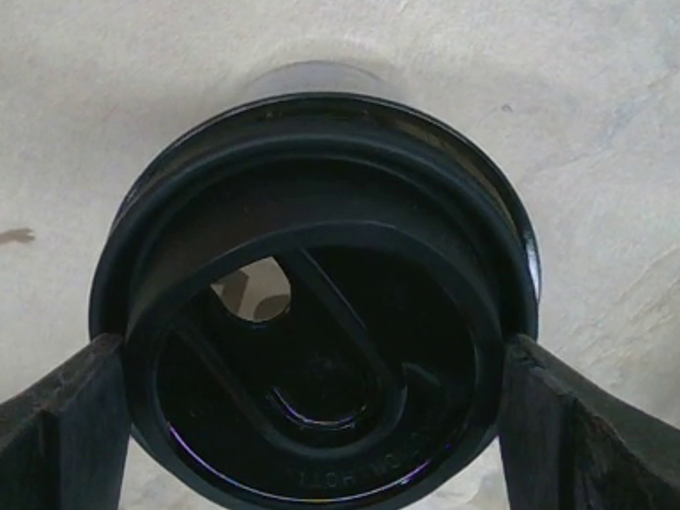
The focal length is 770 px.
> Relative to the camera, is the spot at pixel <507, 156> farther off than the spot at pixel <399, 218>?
yes
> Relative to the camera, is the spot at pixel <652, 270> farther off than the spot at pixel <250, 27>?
yes
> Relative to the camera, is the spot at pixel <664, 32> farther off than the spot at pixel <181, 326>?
yes
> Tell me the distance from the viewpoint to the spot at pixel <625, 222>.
roughly 10.0 inches
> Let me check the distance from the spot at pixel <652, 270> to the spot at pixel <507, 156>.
roughly 2.7 inches
